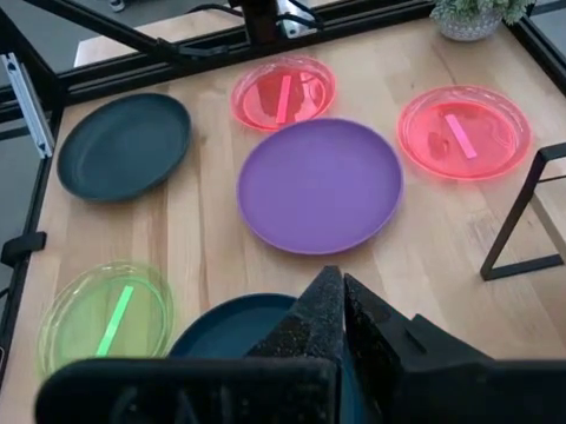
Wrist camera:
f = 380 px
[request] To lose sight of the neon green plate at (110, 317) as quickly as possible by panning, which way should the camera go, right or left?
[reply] Right
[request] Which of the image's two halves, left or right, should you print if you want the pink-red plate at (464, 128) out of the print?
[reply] Left
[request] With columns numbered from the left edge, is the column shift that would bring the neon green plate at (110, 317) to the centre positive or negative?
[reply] Positive
